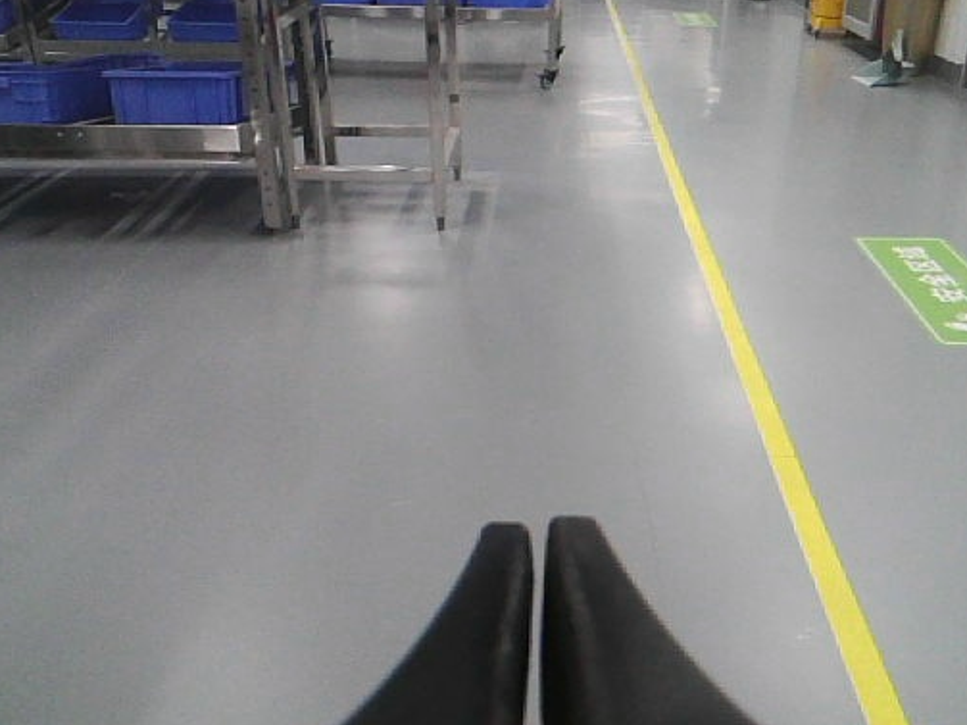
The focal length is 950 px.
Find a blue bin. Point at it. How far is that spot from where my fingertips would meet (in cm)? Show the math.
Where the fingertips would meet: pixel (545, 585), depth ~ 12.0 cm
Blue bin: pixel (173, 91), depth ~ 263.6 cm
Ahead = object depth - fingertip depth = 263.6 - 12.0 = 251.6 cm
Right of the fingertips ~ -101.6 cm
Down from the fingertips ~ -73.5 cm
Total distance = sqrt(ahead**2 + right**2 + down**2) = sqrt(251.6**2 + (-101.6)**2 + (-73.5)**2) = 281.1 cm
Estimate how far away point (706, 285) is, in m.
2.59
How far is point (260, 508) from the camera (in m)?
1.68
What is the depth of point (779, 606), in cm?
146.0
